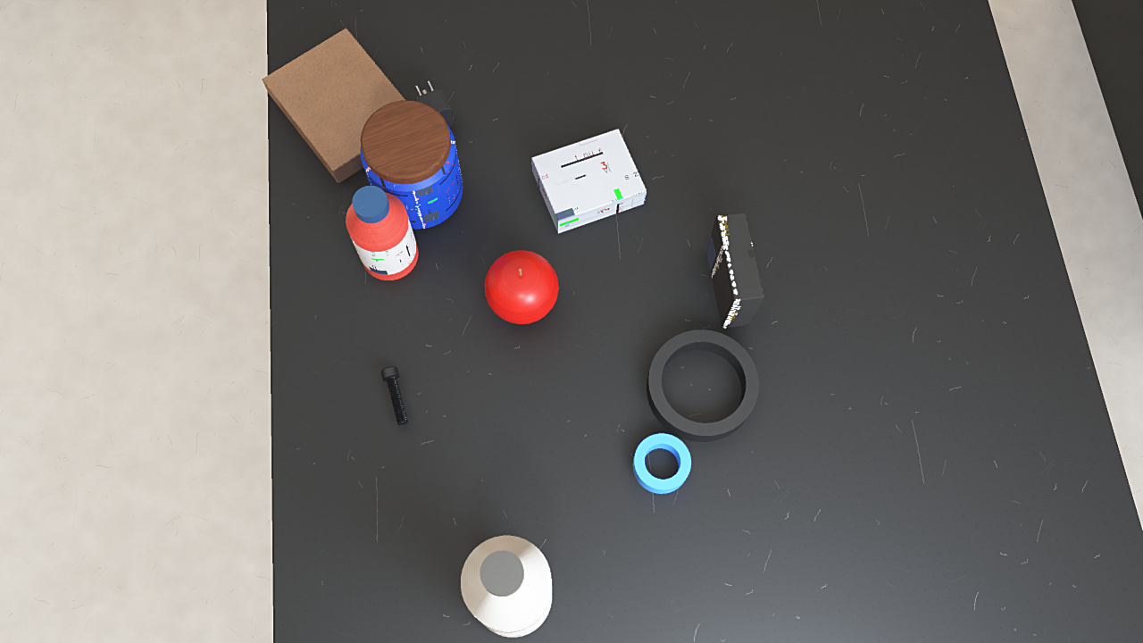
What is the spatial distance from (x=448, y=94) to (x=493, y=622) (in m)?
0.55

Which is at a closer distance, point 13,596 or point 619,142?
point 619,142

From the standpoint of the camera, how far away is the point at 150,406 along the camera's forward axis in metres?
1.73

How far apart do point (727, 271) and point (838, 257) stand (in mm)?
144

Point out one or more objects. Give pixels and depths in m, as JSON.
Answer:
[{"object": "bottle", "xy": [381, 233], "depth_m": 0.895}]

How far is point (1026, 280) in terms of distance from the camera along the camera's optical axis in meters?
0.98

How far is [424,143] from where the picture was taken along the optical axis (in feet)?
2.98

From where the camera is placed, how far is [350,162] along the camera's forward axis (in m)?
0.99

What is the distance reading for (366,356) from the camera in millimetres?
950

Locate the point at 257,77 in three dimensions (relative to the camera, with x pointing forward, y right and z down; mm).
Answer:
(1947, -594, -462)

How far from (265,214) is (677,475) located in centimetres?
119.5

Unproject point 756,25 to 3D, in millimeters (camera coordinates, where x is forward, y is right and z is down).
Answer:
(1079, 194, -310)

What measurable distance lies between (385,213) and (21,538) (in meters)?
1.14

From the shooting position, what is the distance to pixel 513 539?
75.7 centimetres

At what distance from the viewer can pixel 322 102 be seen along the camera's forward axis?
101.0 cm

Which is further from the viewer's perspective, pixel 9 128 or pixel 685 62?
pixel 9 128

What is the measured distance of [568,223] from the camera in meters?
0.98

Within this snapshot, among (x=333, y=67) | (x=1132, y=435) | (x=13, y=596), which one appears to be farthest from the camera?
(x=1132, y=435)
